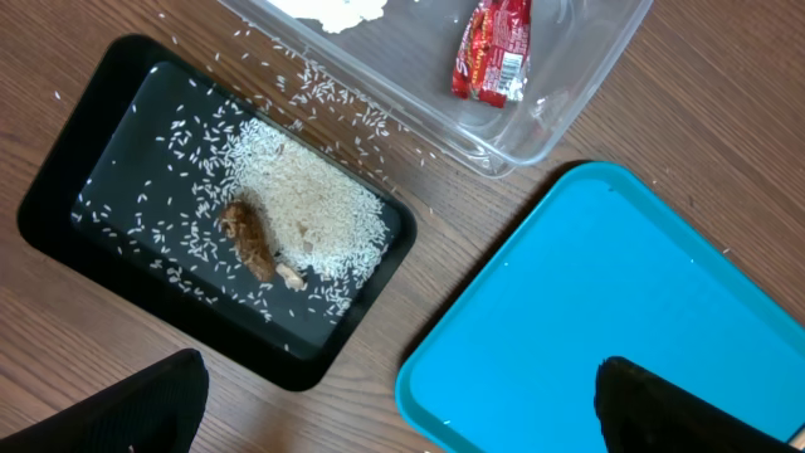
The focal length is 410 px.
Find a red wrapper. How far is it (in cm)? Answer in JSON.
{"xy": [493, 50], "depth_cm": 32.1}
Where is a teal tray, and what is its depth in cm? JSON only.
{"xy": [605, 283], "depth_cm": 38.5}
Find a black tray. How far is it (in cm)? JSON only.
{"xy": [107, 156], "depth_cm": 34.0}
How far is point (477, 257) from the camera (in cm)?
37.5
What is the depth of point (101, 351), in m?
0.36
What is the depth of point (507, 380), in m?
0.39
